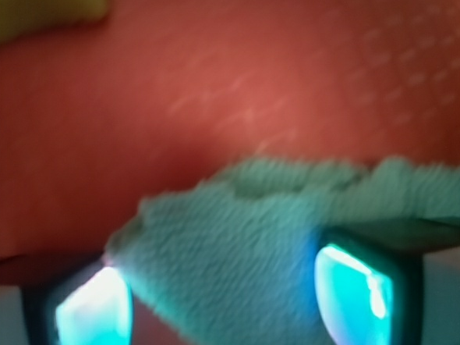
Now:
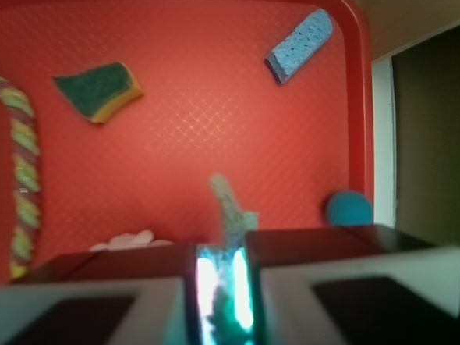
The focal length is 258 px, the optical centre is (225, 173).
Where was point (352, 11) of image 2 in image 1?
out of view
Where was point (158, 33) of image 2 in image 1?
out of view
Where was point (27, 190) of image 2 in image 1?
out of view
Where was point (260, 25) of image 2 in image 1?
out of view
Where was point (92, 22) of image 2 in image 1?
out of view
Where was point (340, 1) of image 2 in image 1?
out of view
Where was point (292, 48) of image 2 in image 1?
out of view
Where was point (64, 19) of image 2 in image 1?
out of view
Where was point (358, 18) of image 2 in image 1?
out of view
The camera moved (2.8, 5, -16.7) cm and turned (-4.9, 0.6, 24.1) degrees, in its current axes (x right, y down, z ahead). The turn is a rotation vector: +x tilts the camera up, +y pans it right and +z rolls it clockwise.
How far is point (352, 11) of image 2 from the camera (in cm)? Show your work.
Match in image 1: out of view, so can't triangulate
Estimated depth ≈ 21.4 cm
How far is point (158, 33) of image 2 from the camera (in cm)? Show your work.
Match in image 1: out of view, so can't triangulate
Estimated depth ≈ 21.4 cm
